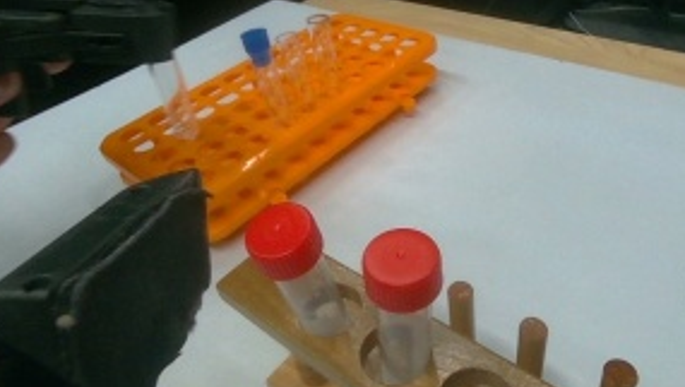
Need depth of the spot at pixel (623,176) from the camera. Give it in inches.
approximately 12.6 inches
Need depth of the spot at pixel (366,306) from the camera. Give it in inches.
approximately 7.2 inches
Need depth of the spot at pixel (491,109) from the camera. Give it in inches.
approximately 15.9 inches
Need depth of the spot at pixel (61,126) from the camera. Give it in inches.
approximately 20.2 inches
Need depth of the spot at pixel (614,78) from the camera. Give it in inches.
approximately 16.0 inches
